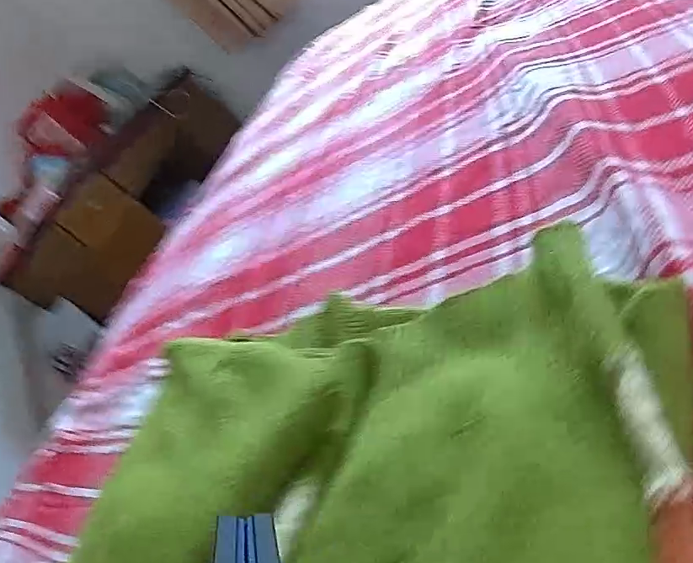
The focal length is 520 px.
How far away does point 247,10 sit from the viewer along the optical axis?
184.5cm

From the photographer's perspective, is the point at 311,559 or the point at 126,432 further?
the point at 126,432

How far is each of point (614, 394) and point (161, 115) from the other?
2125mm

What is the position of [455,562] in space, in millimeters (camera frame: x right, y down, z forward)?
(36, 79, 135)

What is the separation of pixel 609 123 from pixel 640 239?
9.5 cm

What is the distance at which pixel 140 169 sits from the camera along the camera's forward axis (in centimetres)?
181.0

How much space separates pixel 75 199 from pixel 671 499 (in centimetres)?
175.1

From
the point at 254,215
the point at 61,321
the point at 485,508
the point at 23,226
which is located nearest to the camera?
the point at 485,508

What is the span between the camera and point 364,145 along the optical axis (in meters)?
0.46

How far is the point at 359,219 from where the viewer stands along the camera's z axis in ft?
1.18

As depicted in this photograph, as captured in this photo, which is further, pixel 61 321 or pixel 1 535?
pixel 61 321

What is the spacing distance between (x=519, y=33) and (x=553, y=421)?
1.285ft

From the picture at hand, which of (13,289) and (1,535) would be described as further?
(13,289)

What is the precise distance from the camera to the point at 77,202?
153.7 centimetres

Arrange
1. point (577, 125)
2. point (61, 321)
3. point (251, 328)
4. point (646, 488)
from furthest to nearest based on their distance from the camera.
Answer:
point (61, 321)
point (251, 328)
point (577, 125)
point (646, 488)

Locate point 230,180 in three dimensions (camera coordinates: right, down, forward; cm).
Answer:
(-15.0, -13.9, 68.0)

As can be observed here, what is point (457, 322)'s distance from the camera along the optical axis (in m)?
0.22

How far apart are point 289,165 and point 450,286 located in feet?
1.14

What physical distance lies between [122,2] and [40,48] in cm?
55.0

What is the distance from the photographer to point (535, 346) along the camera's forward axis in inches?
7.19

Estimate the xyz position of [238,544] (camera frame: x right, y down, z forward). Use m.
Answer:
(-0.023, 0.058, 0.102)

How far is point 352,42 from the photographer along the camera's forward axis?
906 mm

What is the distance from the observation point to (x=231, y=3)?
1828 millimetres
